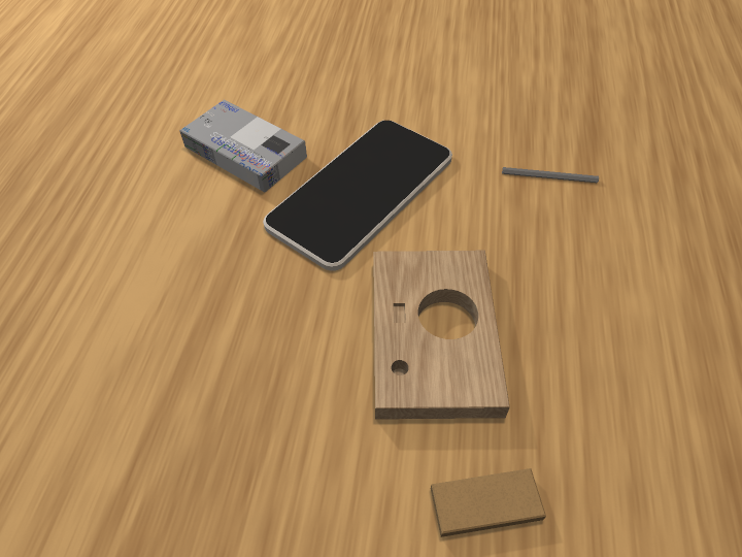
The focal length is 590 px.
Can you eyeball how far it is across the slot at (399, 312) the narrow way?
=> 0.3 in
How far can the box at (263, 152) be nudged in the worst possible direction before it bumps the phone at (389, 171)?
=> 0.9 in
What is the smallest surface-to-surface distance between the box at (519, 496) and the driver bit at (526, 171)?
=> 9.5 in
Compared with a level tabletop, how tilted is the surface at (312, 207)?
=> 0 deg
